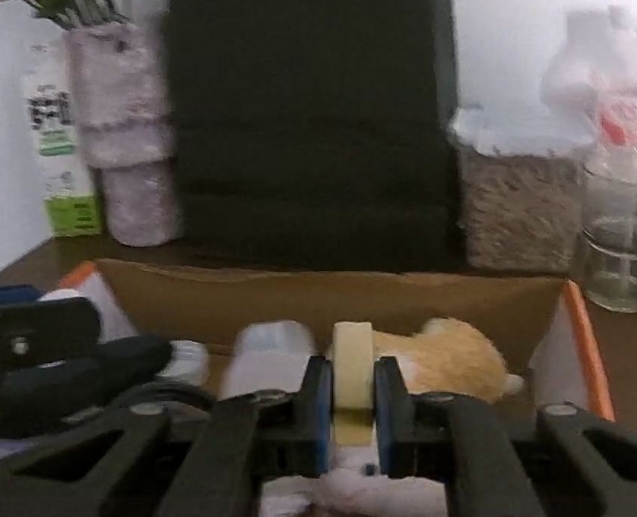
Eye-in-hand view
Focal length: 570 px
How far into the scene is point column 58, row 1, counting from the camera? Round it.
~49 centimeters
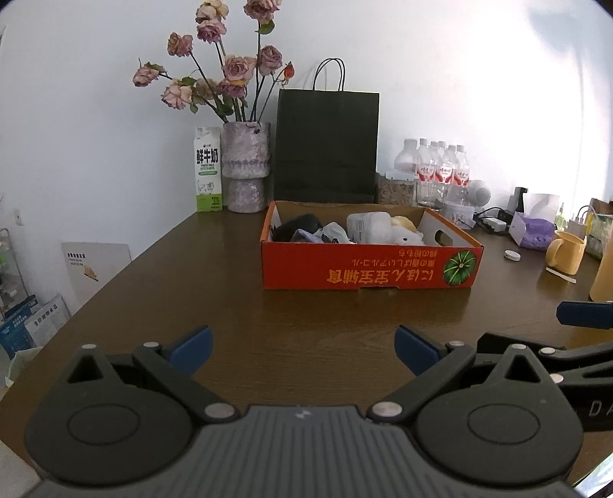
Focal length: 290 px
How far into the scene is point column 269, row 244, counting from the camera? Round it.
~36 centimeters
